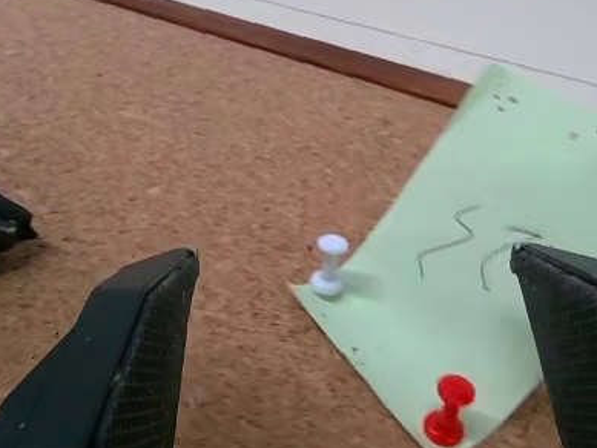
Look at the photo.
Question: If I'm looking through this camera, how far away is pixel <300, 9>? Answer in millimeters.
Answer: 314 mm

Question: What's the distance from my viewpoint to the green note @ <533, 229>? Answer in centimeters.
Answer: 12.4 cm

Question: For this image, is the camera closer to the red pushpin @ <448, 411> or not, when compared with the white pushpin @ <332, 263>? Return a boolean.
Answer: true

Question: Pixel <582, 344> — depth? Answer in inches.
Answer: 3.2 in

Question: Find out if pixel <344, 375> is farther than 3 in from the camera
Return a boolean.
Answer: true

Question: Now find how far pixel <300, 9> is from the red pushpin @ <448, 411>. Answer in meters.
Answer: 0.253 m

